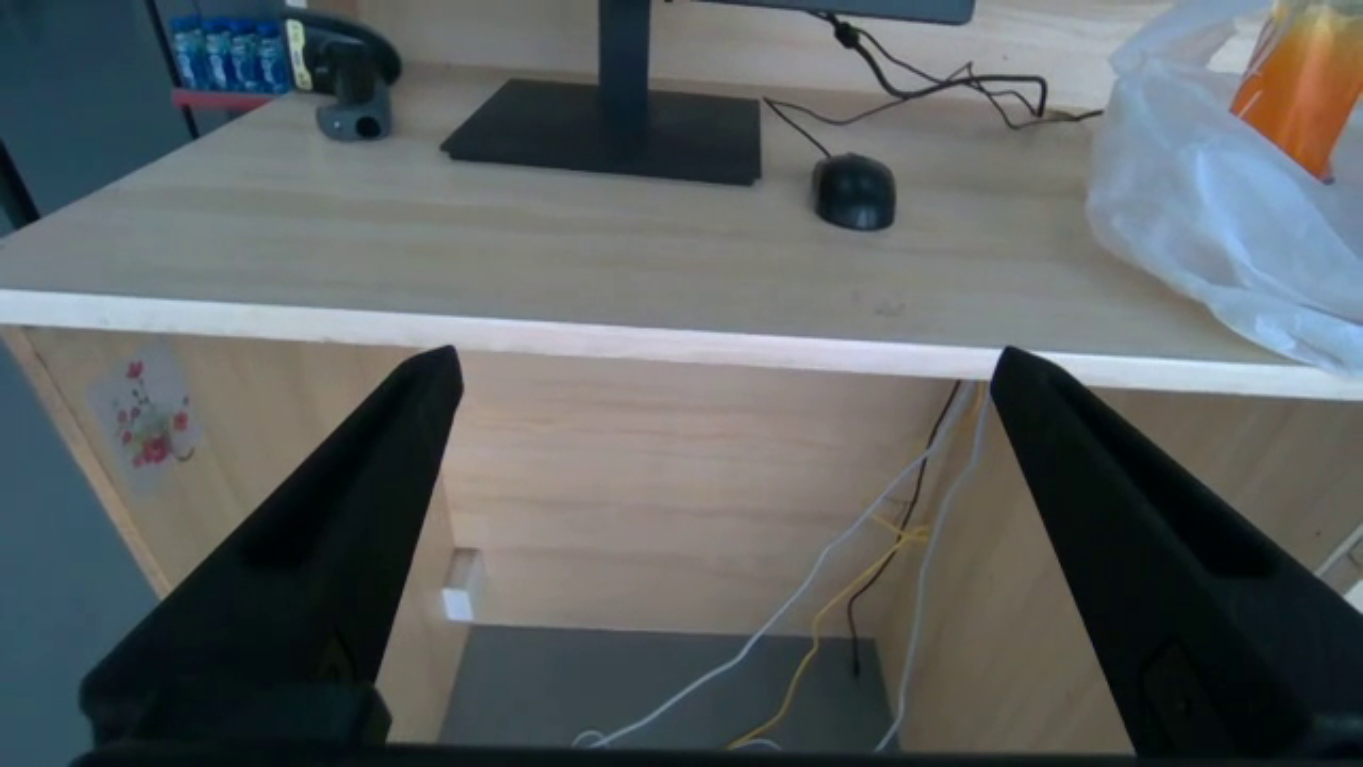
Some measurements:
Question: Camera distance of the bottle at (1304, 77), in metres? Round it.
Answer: The depth is 0.40 m.

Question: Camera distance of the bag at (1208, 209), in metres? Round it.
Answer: The depth is 0.36 m.

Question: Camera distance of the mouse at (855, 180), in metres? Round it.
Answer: The depth is 0.45 m.

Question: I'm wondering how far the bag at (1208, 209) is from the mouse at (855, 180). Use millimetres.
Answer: Close to 188 mm.

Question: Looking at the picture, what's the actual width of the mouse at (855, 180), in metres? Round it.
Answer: Probably around 0.05 m.

